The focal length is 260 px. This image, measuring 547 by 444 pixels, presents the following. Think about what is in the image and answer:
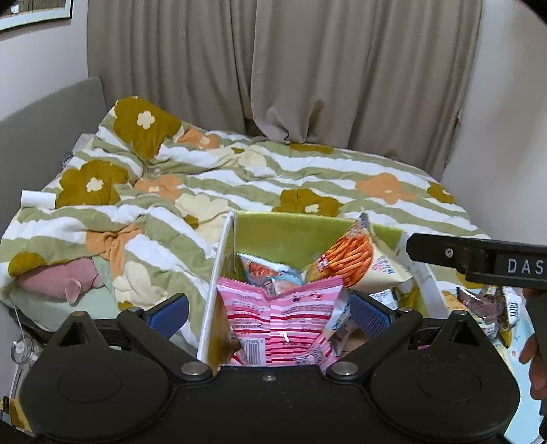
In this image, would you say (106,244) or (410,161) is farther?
(410,161)

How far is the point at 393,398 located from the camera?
0.148ft

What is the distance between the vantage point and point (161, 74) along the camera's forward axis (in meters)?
1.039

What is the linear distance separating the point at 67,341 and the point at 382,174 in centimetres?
116.8

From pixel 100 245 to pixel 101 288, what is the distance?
112mm

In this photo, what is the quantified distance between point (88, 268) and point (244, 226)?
49.6 centimetres

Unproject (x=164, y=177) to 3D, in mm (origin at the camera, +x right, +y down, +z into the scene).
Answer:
(-395, -225, 884)

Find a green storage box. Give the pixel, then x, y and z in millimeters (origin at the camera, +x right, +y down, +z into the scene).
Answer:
(294, 236), at (32, -2, 323)

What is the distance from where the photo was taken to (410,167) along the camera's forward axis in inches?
48.57

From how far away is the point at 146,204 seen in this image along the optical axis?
67.8 centimetres

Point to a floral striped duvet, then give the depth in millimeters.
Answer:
[239,178], 912 millimeters

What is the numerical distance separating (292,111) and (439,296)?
115.8 centimetres

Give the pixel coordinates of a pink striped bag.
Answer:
(284, 321)

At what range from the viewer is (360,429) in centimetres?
3.9

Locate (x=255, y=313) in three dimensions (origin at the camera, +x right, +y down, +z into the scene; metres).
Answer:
(-0.011, 0.061, 0.199)

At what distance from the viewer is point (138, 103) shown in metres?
0.837

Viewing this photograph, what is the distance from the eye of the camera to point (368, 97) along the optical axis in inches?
45.15

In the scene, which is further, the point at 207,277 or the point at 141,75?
the point at 141,75

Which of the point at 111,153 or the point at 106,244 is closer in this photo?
the point at 106,244

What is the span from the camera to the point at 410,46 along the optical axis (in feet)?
2.891
